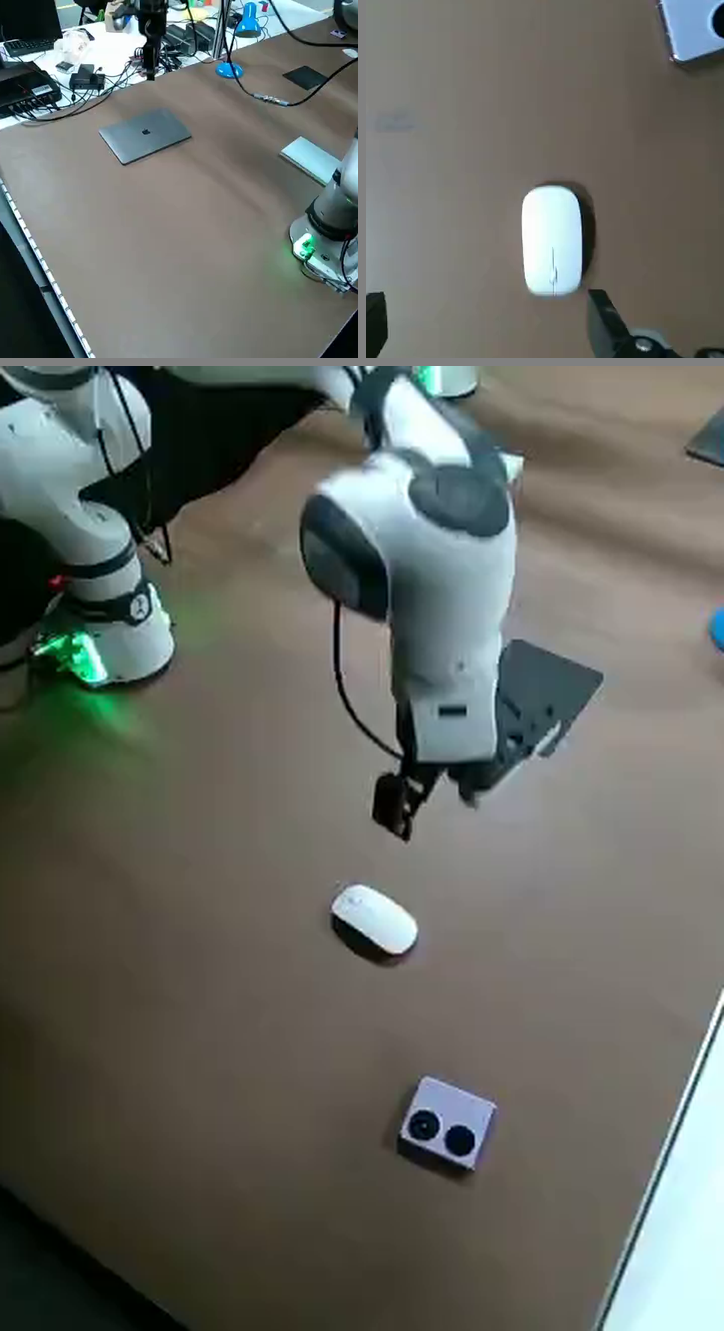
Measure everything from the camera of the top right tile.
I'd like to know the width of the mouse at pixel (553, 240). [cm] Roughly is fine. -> 6 centimetres
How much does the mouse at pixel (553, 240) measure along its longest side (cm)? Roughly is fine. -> 11 centimetres
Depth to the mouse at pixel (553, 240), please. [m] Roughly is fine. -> 0.33 metres
